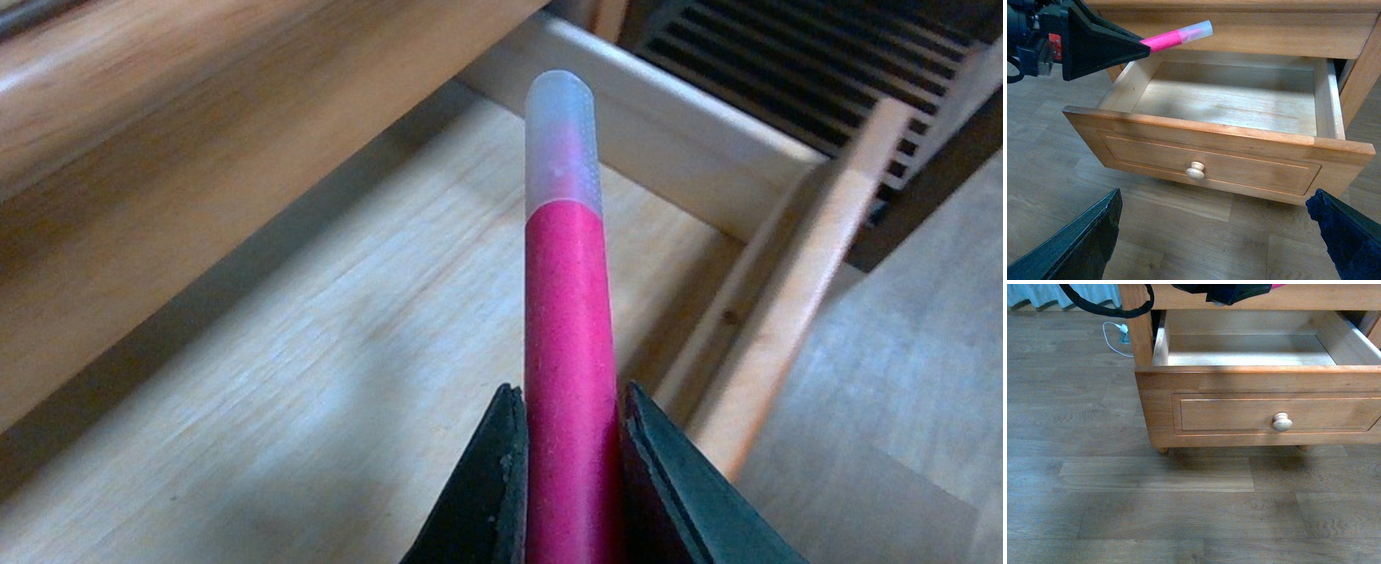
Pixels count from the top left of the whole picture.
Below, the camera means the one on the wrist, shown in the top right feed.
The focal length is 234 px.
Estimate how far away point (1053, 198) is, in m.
0.71
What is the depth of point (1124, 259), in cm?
57.4
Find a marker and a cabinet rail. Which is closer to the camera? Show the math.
Marker: pixel (1165, 39), depth ≈ 24.2 cm
Cabinet rail: pixel (1241, 22), depth ≈ 31.2 cm
Depths: 24.2 < 31.2
Closer to the camera: marker
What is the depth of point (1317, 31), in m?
0.30
